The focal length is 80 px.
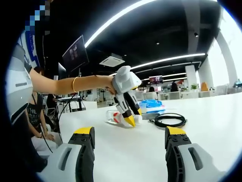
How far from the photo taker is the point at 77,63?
2.686 feet

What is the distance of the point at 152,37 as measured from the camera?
232.0 centimetres

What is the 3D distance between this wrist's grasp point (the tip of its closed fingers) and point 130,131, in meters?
0.142

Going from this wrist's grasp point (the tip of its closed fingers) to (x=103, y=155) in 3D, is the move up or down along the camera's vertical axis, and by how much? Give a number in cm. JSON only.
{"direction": "down", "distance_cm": 7.6}

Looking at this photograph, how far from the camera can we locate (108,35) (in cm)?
215.3

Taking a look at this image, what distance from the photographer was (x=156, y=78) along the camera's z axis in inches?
141.08

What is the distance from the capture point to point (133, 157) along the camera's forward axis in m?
0.118

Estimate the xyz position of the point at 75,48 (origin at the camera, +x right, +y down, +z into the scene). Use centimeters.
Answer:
(-66.6, -54.4, 72.2)

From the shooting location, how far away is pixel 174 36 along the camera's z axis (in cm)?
207.8

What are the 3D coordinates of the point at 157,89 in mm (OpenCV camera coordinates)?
(1333, -141, 3625)

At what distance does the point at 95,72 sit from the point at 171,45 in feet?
15.108

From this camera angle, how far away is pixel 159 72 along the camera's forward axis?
5.353m

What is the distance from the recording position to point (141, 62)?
14.330 ft

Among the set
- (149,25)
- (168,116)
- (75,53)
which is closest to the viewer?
(168,116)

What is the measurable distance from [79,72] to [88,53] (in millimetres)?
2776

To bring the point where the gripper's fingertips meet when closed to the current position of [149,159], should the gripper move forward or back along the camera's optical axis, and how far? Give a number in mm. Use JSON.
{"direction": "back", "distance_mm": 21}

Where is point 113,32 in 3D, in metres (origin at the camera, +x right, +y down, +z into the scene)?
(-0.473, -1.921, 2.034)

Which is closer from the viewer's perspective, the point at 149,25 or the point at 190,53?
the point at 149,25

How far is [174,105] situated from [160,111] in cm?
32.6

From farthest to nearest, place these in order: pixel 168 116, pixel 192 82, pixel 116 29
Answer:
pixel 192 82, pixel 116 29, pixel 168 116

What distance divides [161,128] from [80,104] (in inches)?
38.14

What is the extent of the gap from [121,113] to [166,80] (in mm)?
5783

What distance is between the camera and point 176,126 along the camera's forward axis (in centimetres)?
20.8

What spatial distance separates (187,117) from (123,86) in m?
0.304

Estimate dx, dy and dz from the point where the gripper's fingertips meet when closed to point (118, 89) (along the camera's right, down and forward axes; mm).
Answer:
(-43, -65, 122)

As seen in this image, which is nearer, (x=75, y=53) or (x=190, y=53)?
(x=75, y=53)

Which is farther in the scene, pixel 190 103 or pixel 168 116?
pixel 190 103
